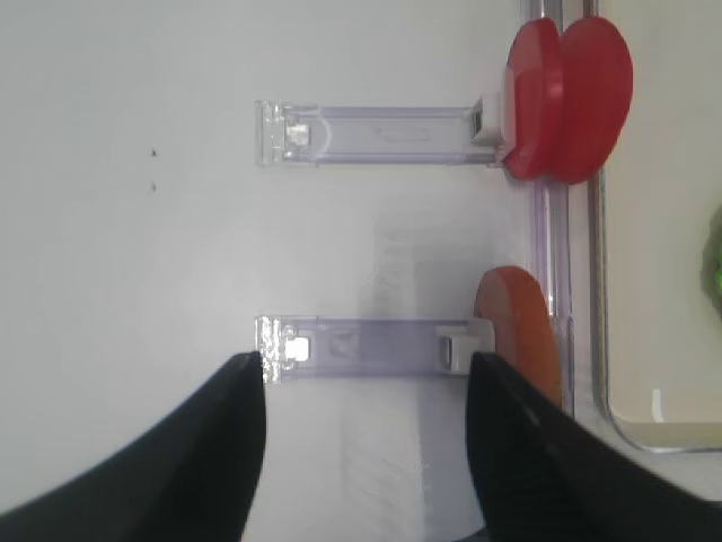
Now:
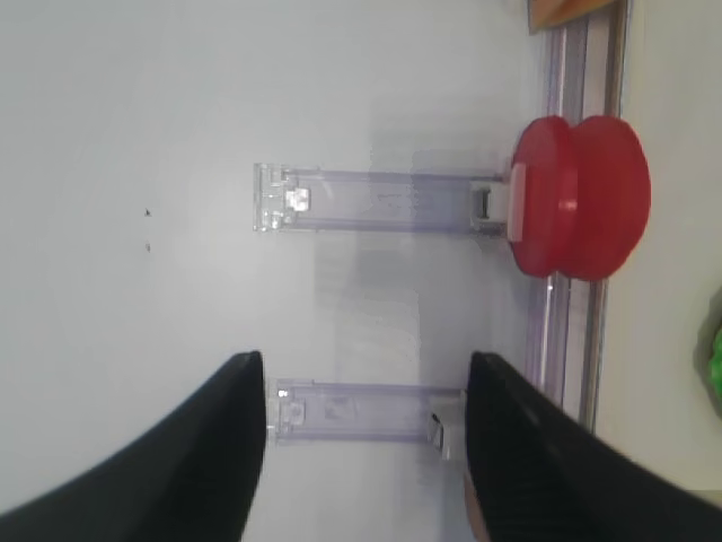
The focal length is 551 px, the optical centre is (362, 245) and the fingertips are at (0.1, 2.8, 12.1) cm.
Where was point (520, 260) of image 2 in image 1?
[514, 169]
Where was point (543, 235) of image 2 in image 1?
[533, 131]
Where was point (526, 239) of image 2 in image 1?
[519, 145]
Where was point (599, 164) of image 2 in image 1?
[583, 59]
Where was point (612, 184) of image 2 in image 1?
[597, 70]
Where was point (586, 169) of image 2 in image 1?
[570, 64]
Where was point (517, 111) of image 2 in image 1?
[502, 39]
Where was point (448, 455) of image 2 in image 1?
[457, 366]
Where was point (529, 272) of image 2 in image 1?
[523, 177]
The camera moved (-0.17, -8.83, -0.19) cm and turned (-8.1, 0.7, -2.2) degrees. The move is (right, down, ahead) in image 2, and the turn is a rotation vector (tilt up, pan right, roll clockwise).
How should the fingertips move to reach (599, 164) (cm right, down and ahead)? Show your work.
Match in image 1: (583, 59)
Lens distortion: small
Without the rotation = (583, 59) rotated by (8.1, -0.7, 2.2) degrees = (597, -22)
Parallax in y = -22 - 164 = -186 px
Pixels from centre = -22 - 245 = -267 px
Depth = (focal length * move down - pixels from centre * move ahead) / parallax = (551 * (-8.83) - (-267) * (-0.19)) / (-186) = (-4865.33 - 50.73) / (-186) = -4916.06 / (-186) = 26.4 cm
Right of the camera = (x - centre x) * depth / focal length = (599 - 362) * 26.4 / 551 = 11.4 cm
Down from the camera = (y - centre y) * depth / focal length = (164 - 245) * 26.4 / 551 = -3.9 cm
Offset = (right, down, depth) - fingertips = (11.4, -3.9, 26.4) - (0.1, 2.8, 12.1) = (11.3, -6.7, 14.3) cm
Between the fingers? no
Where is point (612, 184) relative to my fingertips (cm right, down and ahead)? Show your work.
Match in image 1: (597, 70)
Lens distortion: small
Without the rotation = (597, 70) rotated by (8.1, -0.7, 2.2) degrees = (610, -9)
Parallax in y = -9 - 184 = -193 px
Pixels from centre = -9 - 245 = -254 px
Depth = (focal length * move down - pixels from centre * move ahead) / parallax = (551 * (-8.83) - (-254) * (-0.19)) / (-193) = (-4865.33 - 48.26) / (-193) = -4913.59 / (-193) = 25.5 cm
Right of the camera = (x - centre x) * depth / focal length = (612 - 362) * 25.5 / 551 = 11.6 cm
Down from the camera = (y - centre y) * depth / focal length = (184 - 245) * 25.5 / 551 = -2.8 cm
Offset = (right, down, depth) - fingertips = (11.6, -2.8, 25.5) - (0.1, 2.8, 12.1) = (11.5, -5.6, 13.4) cm
Between the fingers? no
